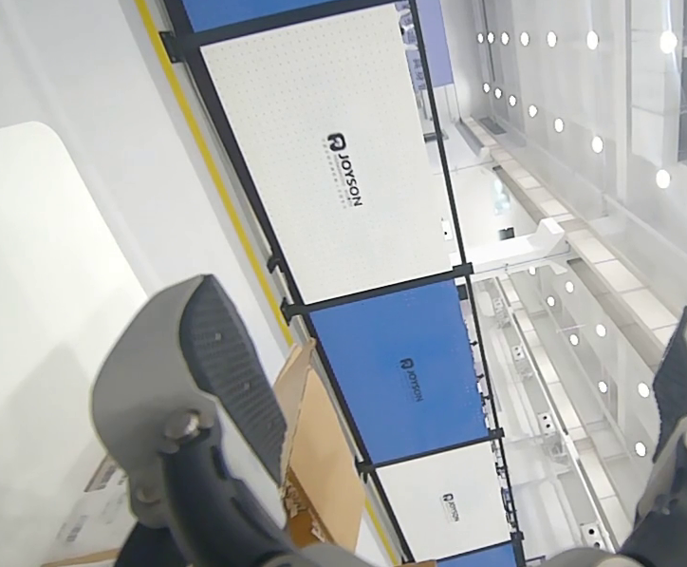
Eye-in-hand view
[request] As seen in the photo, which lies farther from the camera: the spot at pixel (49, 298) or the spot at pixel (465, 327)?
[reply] spot at pixel (465, 327)
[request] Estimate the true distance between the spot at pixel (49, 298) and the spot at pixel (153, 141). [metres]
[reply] 1.86
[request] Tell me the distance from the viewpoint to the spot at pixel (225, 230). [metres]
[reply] 2.63
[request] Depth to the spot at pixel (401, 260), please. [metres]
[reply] 2.92
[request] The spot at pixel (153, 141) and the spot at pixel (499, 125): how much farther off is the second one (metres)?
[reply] 5.52
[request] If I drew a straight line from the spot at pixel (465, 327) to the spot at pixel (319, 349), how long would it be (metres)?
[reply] 1.02
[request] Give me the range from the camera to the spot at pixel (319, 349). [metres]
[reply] 3.25
